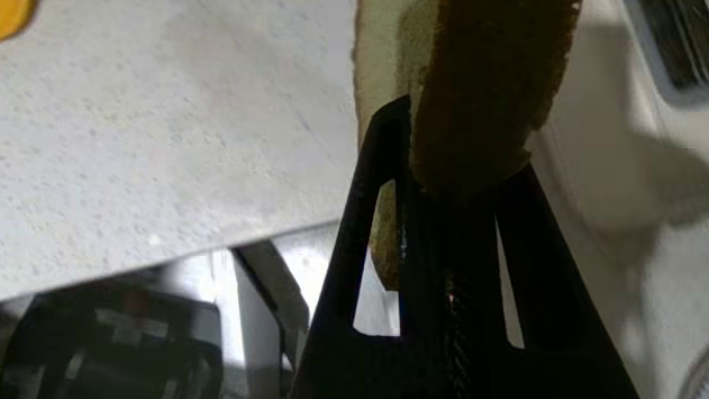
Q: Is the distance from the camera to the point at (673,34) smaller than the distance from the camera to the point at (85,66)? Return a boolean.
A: True
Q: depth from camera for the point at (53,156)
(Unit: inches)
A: Close to 19.5 inches.
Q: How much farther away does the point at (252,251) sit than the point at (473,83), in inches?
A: About 16.6 inches.
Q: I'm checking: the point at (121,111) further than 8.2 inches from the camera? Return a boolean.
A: True
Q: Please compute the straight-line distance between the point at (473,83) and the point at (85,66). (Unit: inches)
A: roughly 18.5 inches
